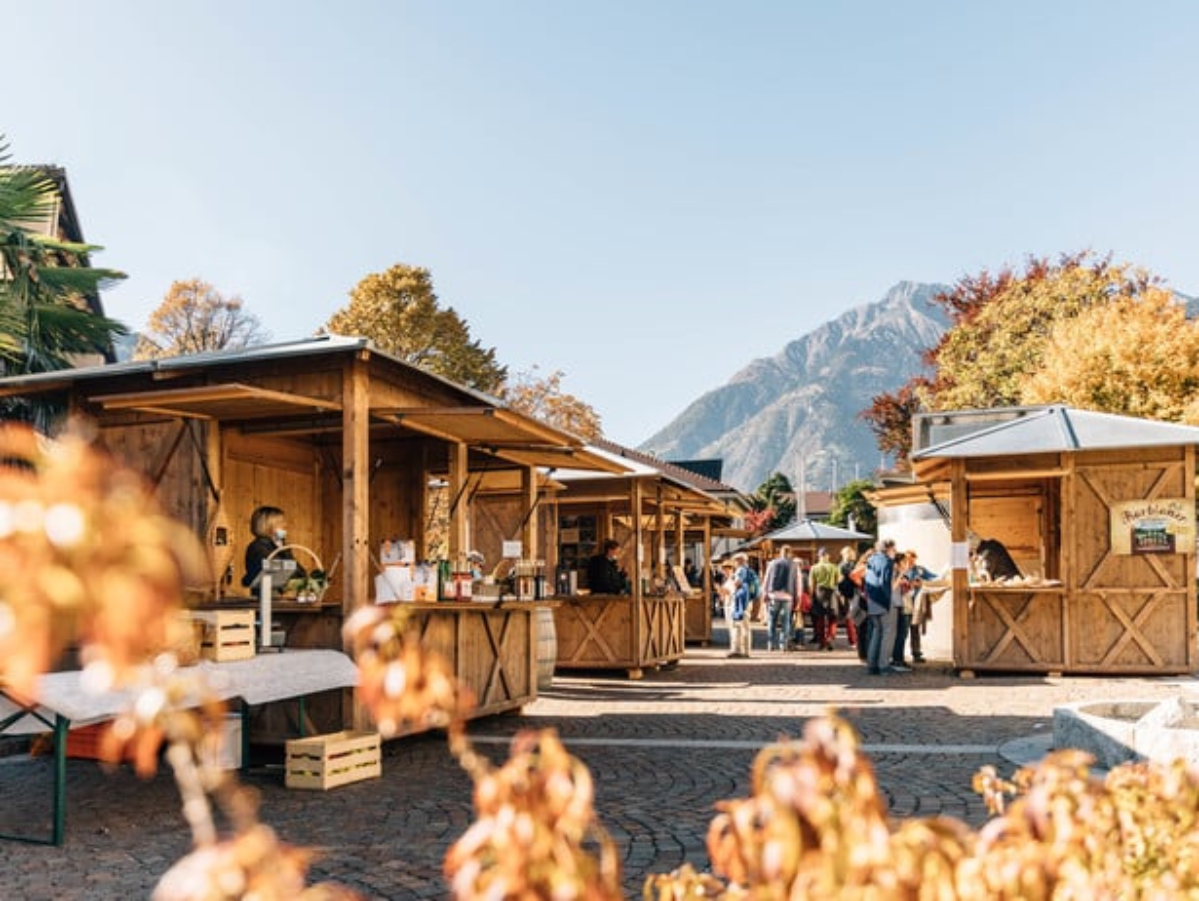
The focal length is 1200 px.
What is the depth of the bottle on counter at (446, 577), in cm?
1093.8
